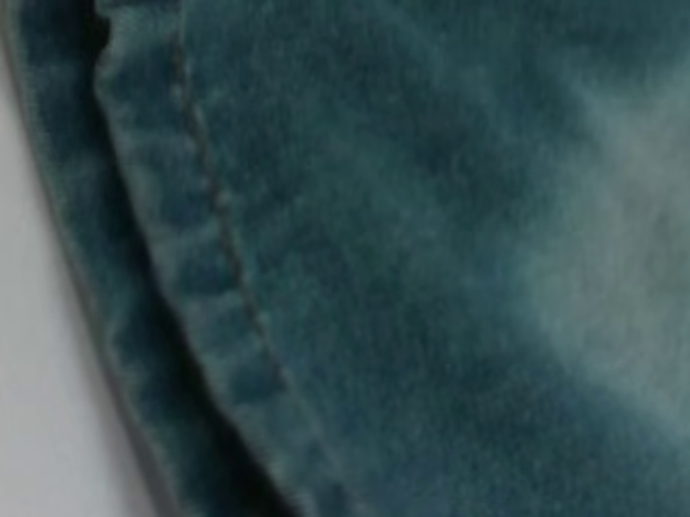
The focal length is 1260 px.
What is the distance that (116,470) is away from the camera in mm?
168

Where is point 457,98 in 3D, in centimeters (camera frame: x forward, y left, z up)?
(21.8, -2.0, 2.8)

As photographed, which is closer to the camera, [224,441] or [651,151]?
[224,441]

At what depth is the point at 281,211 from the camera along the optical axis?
0.187 m

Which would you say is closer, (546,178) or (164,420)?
(164,420)

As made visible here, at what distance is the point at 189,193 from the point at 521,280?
0.236ft

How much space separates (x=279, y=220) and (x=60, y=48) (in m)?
0.041

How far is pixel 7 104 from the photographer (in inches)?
6.47

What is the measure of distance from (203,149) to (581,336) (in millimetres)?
88

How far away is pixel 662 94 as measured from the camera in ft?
0.864

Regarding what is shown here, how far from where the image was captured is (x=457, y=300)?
0.682 ft

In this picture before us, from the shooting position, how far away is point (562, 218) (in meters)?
0.235

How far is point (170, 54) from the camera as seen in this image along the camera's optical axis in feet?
0.578

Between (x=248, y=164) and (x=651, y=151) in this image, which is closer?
(x=248, y=164)

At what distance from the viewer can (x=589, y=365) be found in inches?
9.08

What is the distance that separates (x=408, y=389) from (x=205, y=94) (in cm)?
5.6

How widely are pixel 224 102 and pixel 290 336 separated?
3.6 cm

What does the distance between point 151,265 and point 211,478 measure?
0.101 feet

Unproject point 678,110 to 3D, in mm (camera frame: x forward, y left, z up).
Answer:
(267, -70, 31)

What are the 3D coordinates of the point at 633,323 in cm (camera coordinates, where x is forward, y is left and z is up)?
(24.4, -5.5, -1.2)

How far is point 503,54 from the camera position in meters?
0.232
